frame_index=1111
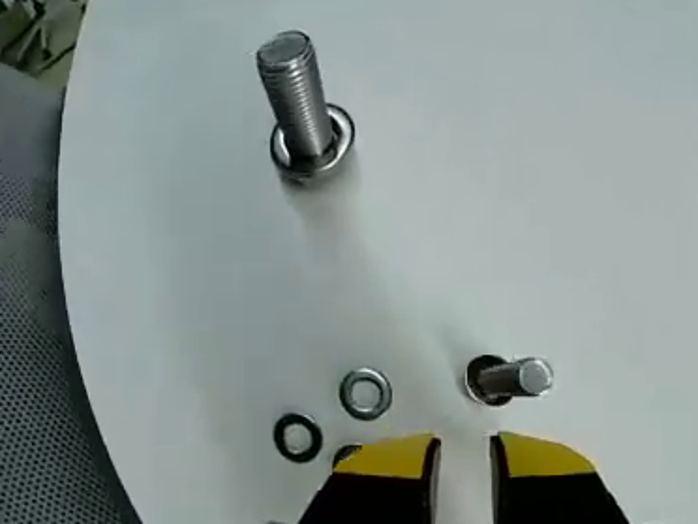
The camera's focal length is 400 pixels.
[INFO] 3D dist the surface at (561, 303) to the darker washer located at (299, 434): 11.5 cm
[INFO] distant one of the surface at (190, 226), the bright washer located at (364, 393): the surface at (190, 226)
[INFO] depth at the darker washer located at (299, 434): 13.9 cm
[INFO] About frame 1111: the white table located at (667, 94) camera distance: 16.6 cm
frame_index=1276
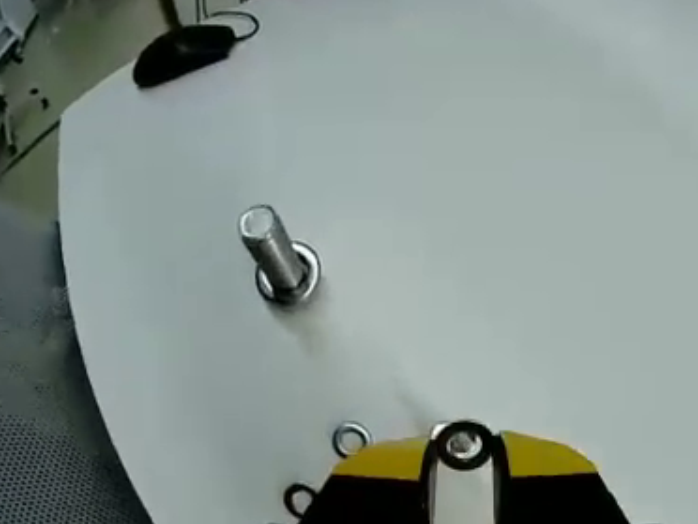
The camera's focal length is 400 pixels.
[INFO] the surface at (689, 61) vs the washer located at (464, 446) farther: the surface at (689, 61)
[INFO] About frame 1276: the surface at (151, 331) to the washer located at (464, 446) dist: 19.3 cm
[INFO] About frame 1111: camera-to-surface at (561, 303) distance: 14.0 cm
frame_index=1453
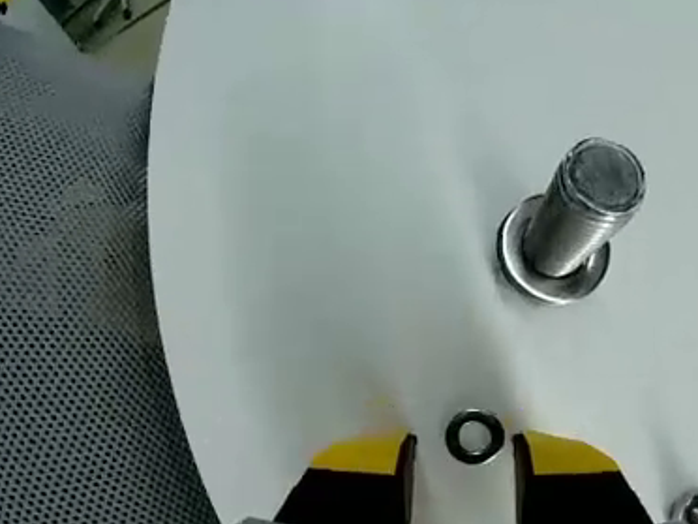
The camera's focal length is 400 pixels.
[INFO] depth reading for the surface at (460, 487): 11.3 cm
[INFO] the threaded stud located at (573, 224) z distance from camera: 7.3 cm
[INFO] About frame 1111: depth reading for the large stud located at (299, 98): 12.6 cm
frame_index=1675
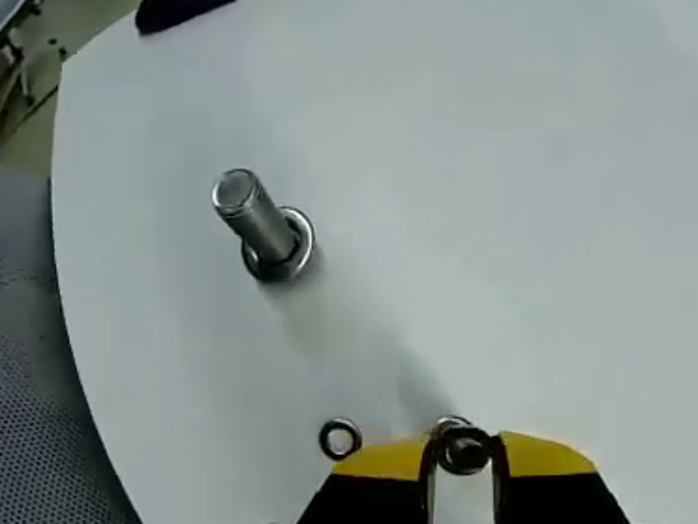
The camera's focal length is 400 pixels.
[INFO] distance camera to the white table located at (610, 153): 19.2 cm
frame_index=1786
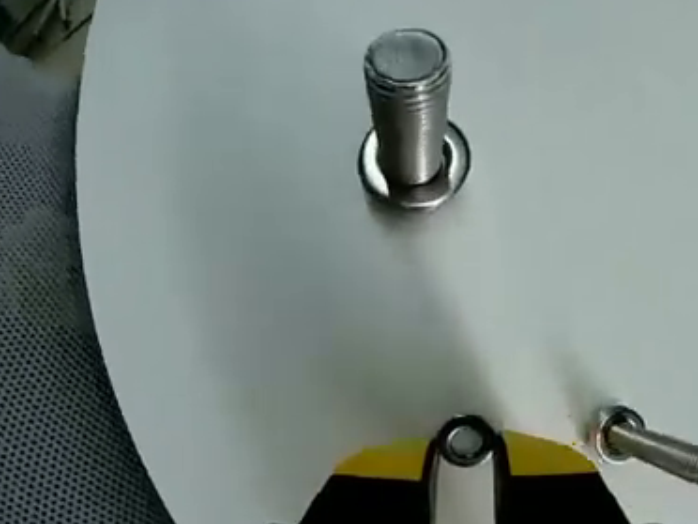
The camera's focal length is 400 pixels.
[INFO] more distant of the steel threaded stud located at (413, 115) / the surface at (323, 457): the surface at (323, 457)
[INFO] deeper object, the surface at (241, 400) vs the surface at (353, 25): the surface at (353, 25)
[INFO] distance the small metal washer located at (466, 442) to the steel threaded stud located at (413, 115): 9.9 cm
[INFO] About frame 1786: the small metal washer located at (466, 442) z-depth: 11.5 cm
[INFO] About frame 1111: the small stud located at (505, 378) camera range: 9.3 cm
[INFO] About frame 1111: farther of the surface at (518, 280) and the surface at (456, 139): the surface at (456, 139)
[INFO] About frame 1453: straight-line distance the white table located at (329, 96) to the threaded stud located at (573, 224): 12.8 cm
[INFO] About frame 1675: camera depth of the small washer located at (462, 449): 11.5 cm
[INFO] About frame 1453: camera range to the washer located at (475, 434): 11.7 cm
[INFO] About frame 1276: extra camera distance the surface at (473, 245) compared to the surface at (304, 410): 3.0 cm
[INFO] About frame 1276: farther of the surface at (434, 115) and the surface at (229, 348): the surface at (434, 115)
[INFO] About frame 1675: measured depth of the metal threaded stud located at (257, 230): 15.1 cm
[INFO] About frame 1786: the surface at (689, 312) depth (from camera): 10.8 cm
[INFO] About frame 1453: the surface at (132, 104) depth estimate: 21.6 cm
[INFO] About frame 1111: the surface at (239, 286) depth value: 16.0 cm
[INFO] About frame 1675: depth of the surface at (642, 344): 15.4 cm
